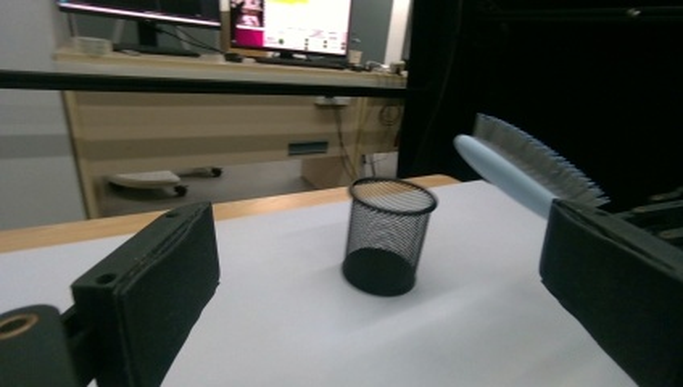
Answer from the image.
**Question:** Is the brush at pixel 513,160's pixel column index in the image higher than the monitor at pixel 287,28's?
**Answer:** yes

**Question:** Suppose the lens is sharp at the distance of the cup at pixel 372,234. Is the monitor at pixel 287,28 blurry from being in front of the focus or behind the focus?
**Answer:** behind the focus

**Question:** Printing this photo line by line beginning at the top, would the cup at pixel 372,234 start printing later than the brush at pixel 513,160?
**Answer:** yes

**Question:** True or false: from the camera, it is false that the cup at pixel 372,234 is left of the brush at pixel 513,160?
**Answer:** false

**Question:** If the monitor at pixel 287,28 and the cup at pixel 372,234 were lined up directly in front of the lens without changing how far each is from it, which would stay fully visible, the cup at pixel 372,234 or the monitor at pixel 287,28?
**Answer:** the cup

